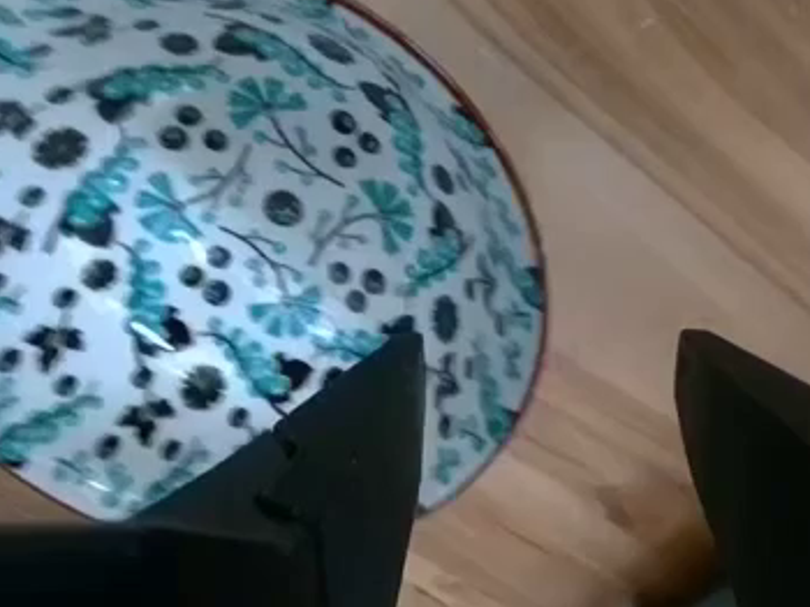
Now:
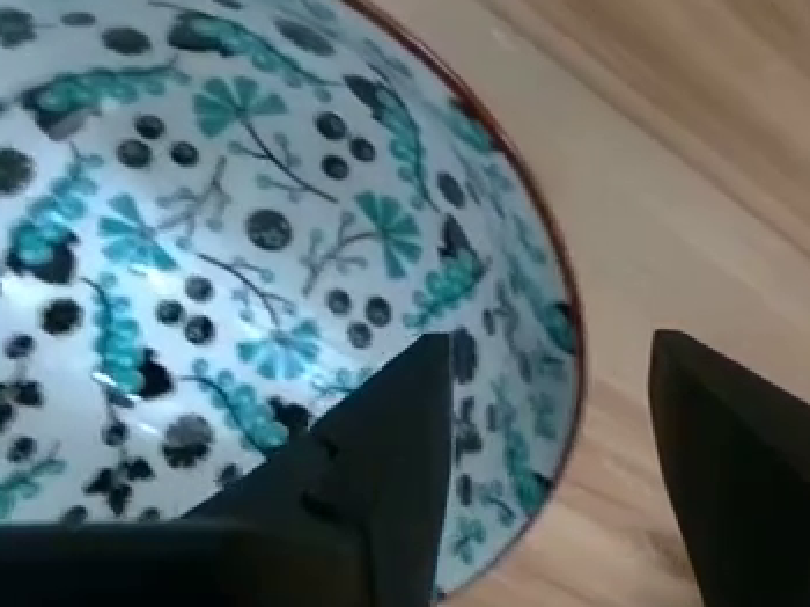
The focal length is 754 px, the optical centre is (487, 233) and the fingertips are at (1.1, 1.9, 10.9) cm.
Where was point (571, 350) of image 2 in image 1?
[538, 306]
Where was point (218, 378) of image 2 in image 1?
[231, 335]
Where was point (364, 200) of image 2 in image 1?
[367, 186]
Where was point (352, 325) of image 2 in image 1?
[350, 293]
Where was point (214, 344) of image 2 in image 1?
[228, 305]
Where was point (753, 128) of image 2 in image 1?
[693, 142]
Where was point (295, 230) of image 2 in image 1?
[305, 209]
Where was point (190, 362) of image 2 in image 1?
[207, 320]
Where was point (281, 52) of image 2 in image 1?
[309, 59]
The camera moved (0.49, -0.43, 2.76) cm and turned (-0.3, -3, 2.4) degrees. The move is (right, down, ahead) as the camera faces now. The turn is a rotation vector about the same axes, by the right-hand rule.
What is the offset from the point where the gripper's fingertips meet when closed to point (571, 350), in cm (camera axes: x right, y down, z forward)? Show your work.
Same point in image 1: (538, 306)
Lens distortion: small
Without the rotation = (538, 306) rotated by (0.3, 3, -2.4) degrees = (581, 299)
Shift in y = 299 - 350 = -51 px
Pixels from centre = 299 - 233 = 66 px
Depth = (focal length * move down - pixels from centre * move ahead) / shift = (754 * (-0.43) - 66 * 2.76) / (-51) = (-324.22 - 182.16) / (-51) = -506.38 / (-51) = 9.9 cm
Right of the camera = (x - centre x) * depth / focal length = (571 - 487) * 9.9 / 754 = 1.1 cm
Down from the camera = (y - centre y) * depth / focal length = (350 - 233) * 9.9 / 754 = 1.5 cm
Offset = (right, down, depth) - fingertips = (1.1, 1.5, 9.9) - (1.1, 1.9, 10.9) = (0.0, -0.4, -1.0) cm
Between the fingers? yes
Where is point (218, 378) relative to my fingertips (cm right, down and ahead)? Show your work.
Same point in image 1: (231, 335)
Lens distortion: small
Without the rotation = (231, 335) rotated by (0.3, 3, -2.4) degrees = (279, 339)
Shift in x = 279 - 218 = 61 px
Pixels from centre = 279 - 487 = -208 px
Depth = (focal length * move right - pixels from centre * move ahead) / shift = (754 * 0.49 - (-208) * 2.76) / 61 = (369.46 - (-574.08)) / 61 = 943.54 / 61 = 15.5 cm
Right of the camera = (x - centre x) * depth / focal length = (218 - 487) * 15.5 / 754 = -5.5 cm
Down from the camera = (y - centre y) * depth / focal length = (378 - 233) * 15.5 / 754 = 3.0 cm
Offset = (right, down, depth) - fingertips = (-5.5, 3.0, 15.5) - (1.1, 1.9, 10.9) = (-6.6, 1.1, 4.6) cm
Between the fingers? no
